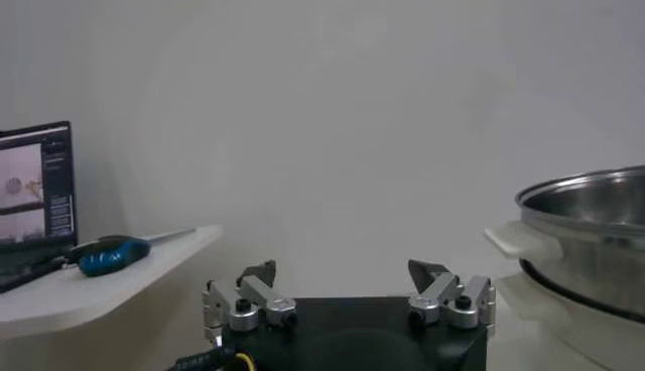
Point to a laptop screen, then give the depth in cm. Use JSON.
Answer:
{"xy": [35, 191], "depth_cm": 62.0}

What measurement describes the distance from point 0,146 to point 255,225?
0.51 meters

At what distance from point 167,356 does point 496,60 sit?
915 millimetres

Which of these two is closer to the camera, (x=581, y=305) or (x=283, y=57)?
(x=581, y=305)

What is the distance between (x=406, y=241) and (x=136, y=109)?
0.62 metres

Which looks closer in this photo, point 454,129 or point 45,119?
point 454,129

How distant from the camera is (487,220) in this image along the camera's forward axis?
628 mm

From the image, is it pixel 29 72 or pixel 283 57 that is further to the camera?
pixel 29 72

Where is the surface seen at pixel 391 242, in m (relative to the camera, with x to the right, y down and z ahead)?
(0.130, 0.106, 0.655)

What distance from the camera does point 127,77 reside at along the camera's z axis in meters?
0.68

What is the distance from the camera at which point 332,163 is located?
65.1 cm

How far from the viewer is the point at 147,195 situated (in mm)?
703

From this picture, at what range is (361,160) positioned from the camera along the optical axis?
64.3cm

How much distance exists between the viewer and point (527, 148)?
0.60 m

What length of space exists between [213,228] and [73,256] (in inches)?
8.21

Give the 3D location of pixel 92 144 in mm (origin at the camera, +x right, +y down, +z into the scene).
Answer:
(-504, -95, 707)

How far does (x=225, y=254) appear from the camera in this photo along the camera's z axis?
27.50 inches

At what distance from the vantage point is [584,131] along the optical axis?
58.5cm
